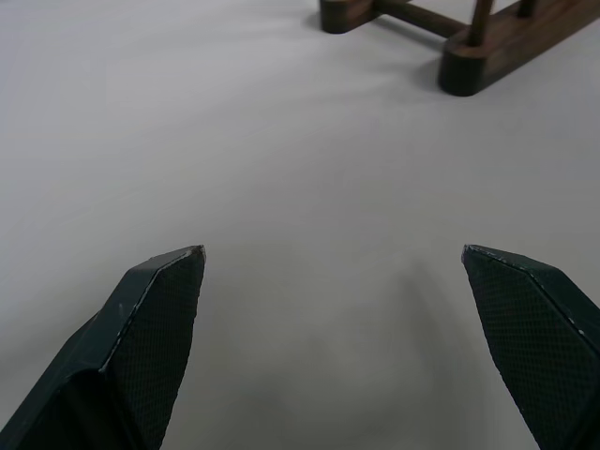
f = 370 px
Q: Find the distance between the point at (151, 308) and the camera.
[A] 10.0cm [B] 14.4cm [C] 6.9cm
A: C
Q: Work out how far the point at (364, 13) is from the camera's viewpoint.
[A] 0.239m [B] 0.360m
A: A
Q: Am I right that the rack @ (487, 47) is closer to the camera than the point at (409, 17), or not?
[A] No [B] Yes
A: B
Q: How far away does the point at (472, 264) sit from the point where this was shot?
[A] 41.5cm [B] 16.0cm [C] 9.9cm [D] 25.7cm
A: C
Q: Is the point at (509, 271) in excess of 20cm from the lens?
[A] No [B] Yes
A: A
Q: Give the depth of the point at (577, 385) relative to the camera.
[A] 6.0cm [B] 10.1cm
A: A
